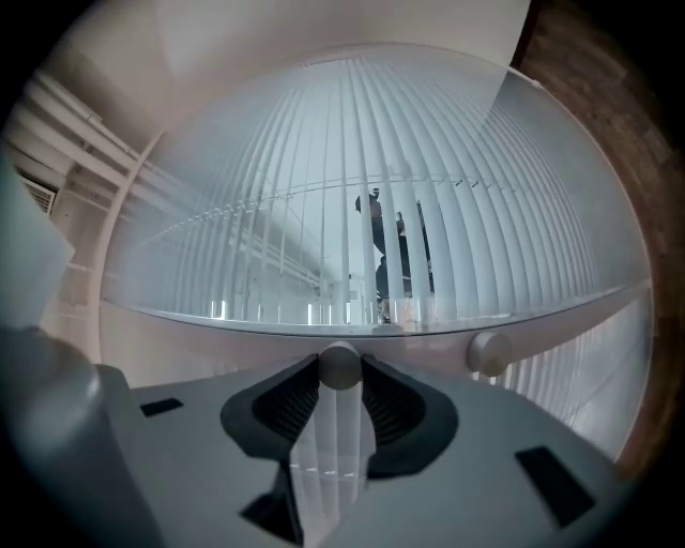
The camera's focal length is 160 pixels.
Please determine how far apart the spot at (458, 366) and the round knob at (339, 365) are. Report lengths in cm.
Roughly 8.8cm
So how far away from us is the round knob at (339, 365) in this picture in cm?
Roughly 10.6cm
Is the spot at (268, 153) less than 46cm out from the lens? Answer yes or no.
Yes
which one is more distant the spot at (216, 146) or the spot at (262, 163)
The spot at (216, 146)
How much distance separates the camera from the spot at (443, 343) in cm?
Roughly 10.0cm
